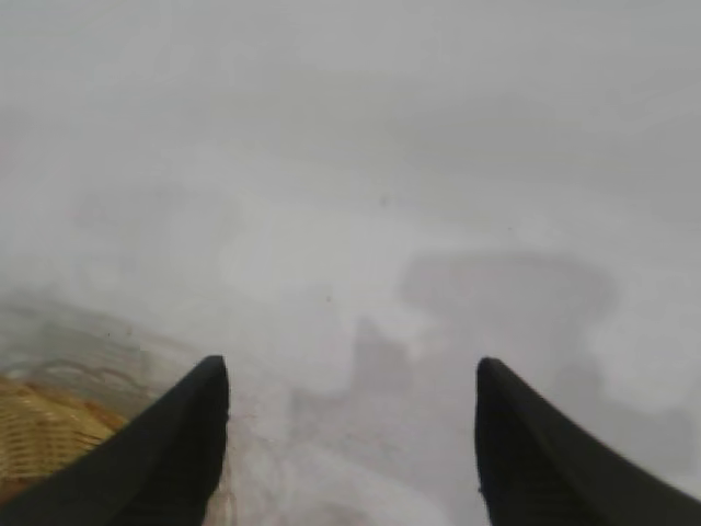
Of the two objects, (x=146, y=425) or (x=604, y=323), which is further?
(x=604, y=323)

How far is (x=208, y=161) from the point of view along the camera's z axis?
276 mm

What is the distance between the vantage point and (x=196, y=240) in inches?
10.63

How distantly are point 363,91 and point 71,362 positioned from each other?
192 mm

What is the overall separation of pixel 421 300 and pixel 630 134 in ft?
0.350

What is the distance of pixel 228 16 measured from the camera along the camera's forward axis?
0.943 feet

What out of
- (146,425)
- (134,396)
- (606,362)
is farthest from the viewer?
(134,396)

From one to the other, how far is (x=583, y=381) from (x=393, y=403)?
7.4 centimetres

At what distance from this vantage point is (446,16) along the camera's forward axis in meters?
0.256

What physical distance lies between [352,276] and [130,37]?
0.593ft

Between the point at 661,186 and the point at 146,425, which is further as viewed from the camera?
the point at 661,186

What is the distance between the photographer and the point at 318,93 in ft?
0.875

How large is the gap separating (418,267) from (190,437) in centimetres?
15.6

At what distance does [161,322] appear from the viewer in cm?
26.7

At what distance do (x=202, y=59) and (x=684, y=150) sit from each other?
0.224 m

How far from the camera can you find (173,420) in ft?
0.301

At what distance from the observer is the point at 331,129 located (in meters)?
0.261

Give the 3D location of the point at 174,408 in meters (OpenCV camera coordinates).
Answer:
(-0.030, 0.027, 0.095)

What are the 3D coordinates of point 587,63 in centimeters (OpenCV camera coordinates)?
(9.7, -7.8, 23.6)

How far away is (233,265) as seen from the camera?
26.3cm

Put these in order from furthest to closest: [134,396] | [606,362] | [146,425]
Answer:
[134,396] → [606,362] → [146,425]

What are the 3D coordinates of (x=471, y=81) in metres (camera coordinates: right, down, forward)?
(0.052, -0.074, 0.248)
